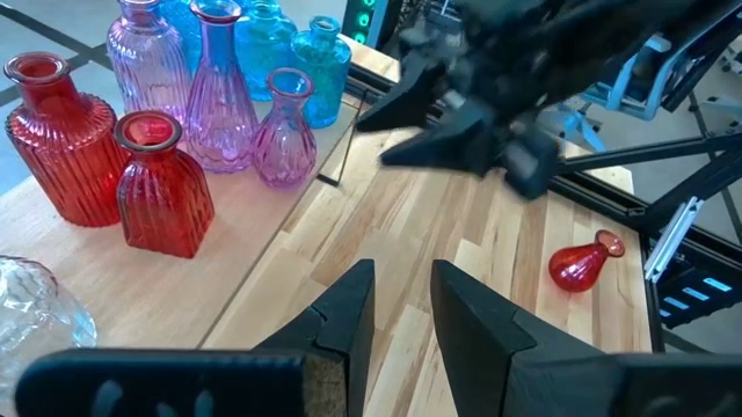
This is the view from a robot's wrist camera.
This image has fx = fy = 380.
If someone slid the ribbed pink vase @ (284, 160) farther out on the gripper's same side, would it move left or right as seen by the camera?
left
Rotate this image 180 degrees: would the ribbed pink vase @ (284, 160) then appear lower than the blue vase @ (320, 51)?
no
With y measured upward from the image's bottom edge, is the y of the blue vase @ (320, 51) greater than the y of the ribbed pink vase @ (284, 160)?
yes
